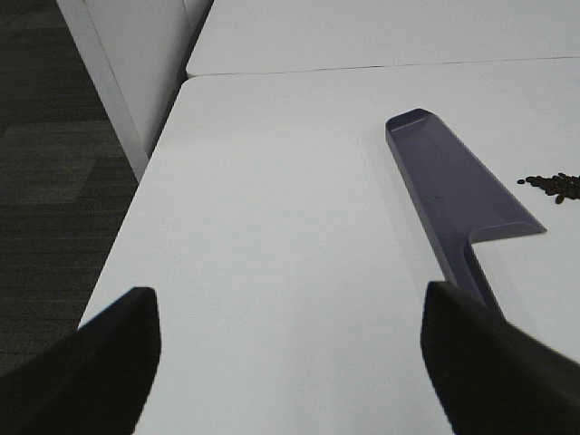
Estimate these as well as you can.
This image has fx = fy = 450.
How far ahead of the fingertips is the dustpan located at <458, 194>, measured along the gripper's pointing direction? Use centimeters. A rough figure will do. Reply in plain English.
Approximately 37 centimetres.

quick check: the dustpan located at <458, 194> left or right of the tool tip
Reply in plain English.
Right, as far as I can tell.

